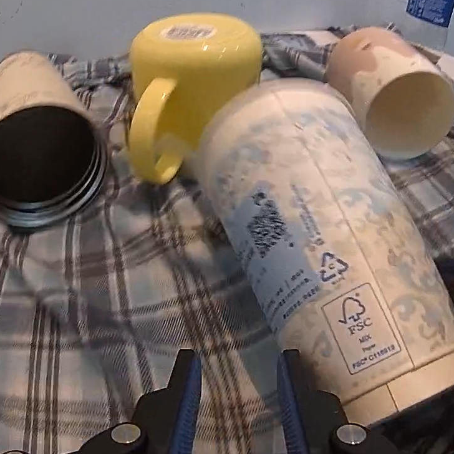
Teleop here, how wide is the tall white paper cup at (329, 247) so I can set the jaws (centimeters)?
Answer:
6.6
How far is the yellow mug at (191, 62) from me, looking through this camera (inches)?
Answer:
7.4
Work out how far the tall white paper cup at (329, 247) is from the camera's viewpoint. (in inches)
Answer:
5.0
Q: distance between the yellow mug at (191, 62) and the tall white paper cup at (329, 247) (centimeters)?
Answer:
13.3
